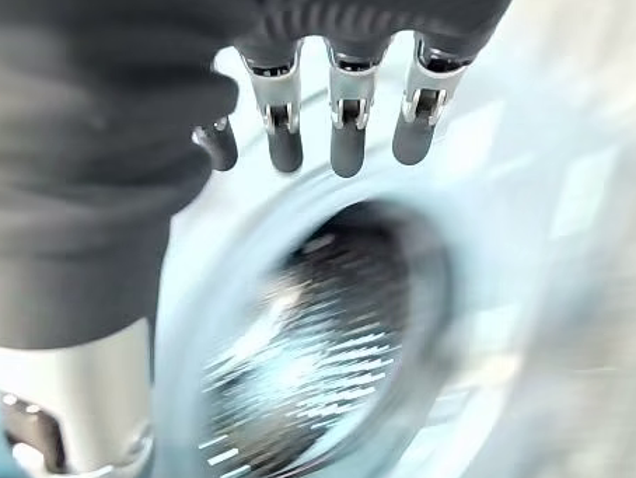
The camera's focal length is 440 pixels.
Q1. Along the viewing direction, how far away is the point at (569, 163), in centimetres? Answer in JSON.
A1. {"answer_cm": 47.8}

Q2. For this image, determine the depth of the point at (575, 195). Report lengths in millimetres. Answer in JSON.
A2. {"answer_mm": 493}

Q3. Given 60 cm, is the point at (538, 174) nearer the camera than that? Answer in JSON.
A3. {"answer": true}

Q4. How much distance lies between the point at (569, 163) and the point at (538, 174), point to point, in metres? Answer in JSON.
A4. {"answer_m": 0.056}

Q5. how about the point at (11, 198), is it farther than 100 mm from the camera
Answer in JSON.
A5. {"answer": false}

